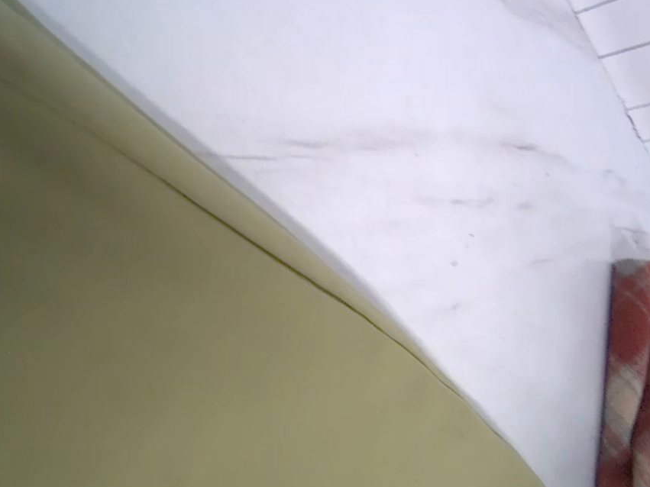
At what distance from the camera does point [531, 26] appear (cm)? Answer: 37 centimeters
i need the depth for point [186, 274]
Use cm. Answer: 17 centimeters
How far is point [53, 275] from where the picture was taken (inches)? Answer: 5 inches
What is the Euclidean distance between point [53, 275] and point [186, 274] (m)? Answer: 0.04 meters
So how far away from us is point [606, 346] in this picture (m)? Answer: 0.46 meters
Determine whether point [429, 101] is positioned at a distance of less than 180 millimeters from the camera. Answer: nope
